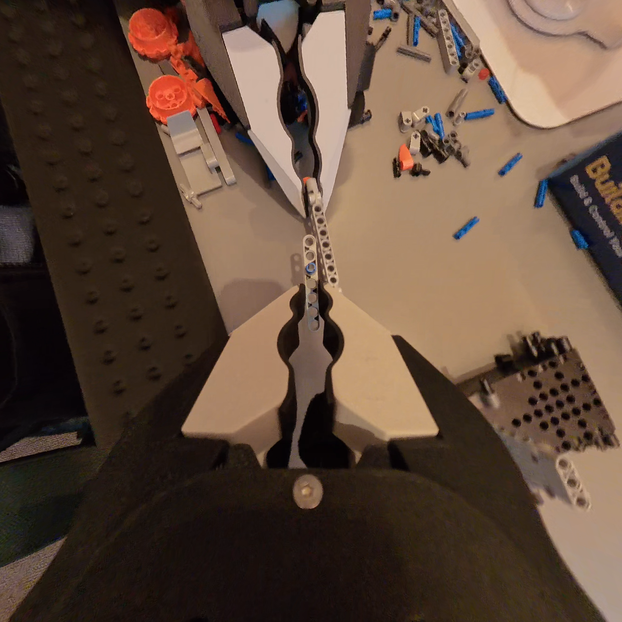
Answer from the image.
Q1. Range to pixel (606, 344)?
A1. 20.1cm

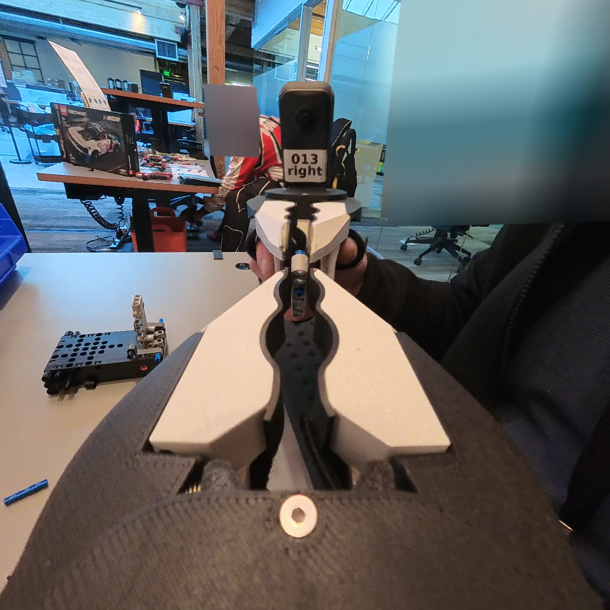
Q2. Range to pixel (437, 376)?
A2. 8.0cm

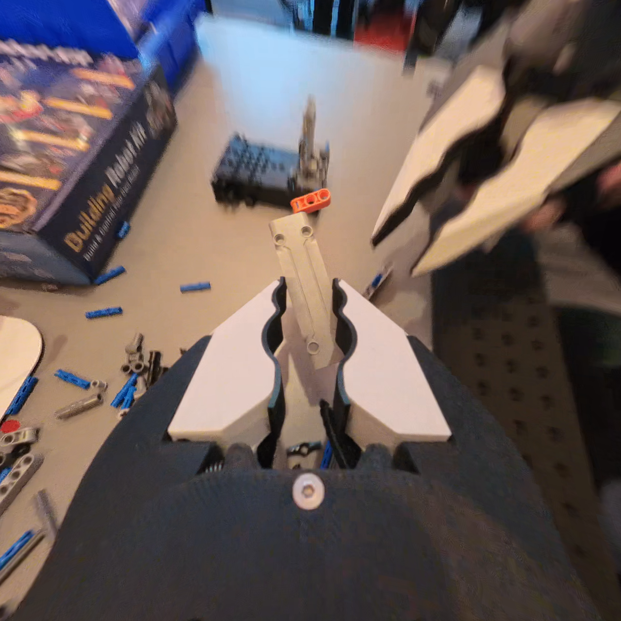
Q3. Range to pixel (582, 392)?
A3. 21.6cm

